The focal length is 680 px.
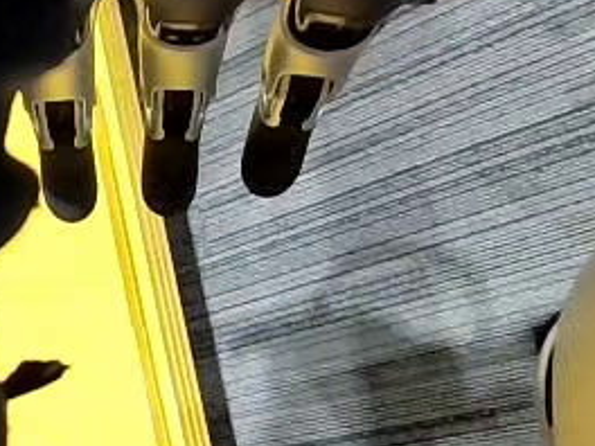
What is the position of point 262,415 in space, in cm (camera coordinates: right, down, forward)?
(-2.9, 16.7, 58.8)

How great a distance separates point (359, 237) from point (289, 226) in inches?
2.29

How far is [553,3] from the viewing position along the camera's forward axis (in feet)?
1.882

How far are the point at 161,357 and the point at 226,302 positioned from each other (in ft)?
0.591

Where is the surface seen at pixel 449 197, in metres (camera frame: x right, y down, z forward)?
(0.110, -0.017, 0.570)

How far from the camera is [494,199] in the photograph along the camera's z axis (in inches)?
22.21

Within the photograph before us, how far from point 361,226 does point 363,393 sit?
0.445ft

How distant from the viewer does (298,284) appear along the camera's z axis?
593 millimetres

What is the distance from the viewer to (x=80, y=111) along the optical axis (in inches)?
5.70

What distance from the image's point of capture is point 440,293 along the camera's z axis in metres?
0.568

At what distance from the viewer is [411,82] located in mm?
587

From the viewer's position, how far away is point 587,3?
0.569 metres

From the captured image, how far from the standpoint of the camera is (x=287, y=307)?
0.593 m

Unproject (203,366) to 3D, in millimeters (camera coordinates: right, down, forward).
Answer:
(-83, 129, 606)

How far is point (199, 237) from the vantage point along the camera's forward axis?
0.620 m

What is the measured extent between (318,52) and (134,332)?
32.9 cm

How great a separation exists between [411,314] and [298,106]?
0.442 metres

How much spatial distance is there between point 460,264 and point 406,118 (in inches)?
4.78
